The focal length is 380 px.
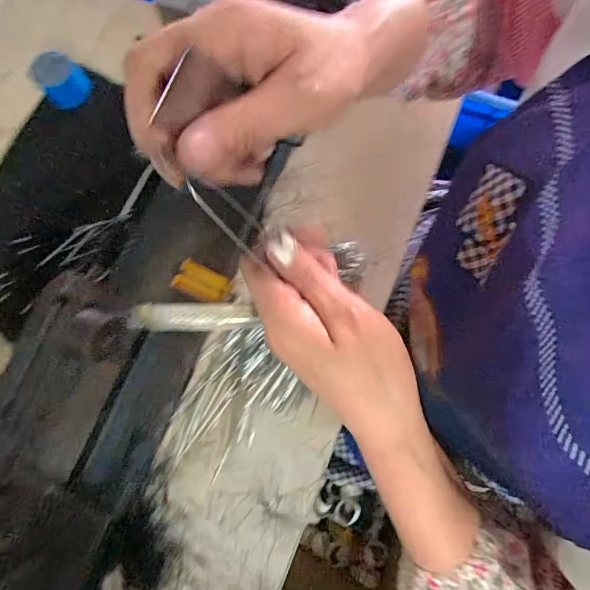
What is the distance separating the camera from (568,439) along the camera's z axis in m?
0.16

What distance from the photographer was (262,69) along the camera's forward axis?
15.8 cm

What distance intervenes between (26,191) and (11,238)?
5.7cm

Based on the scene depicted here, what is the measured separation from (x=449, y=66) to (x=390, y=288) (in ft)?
0.68

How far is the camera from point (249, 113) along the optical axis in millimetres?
152

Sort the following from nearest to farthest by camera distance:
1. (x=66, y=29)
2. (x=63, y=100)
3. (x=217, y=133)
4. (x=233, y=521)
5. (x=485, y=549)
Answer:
(x=217, y=133), (x=485, y=549), (x=233, y=521), (x=63, y=100), (x=66, y=29)

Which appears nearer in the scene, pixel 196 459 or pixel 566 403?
pixel 566 403

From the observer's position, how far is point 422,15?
235mm

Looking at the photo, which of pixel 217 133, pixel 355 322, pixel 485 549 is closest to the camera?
pixel 217 133

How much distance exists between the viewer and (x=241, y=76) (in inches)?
6.18

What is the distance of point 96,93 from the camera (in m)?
0.45

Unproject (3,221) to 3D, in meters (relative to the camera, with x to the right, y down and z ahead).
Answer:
(-0.310, -0.078, 0.409)

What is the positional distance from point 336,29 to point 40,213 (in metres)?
0.39

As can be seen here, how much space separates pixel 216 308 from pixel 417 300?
15.9cm

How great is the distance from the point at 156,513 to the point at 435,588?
27.1 cm

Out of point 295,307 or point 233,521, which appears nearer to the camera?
point 295,307

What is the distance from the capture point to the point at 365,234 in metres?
0.42

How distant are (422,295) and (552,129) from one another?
0.454 ft

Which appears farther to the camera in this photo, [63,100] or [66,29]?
[66,29]

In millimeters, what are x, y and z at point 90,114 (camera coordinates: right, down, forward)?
(-244, -215, 459)

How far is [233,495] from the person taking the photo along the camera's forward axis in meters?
0.37

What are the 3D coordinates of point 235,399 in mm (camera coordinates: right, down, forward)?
(-60, 105, 386)

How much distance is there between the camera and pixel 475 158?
0.871ft
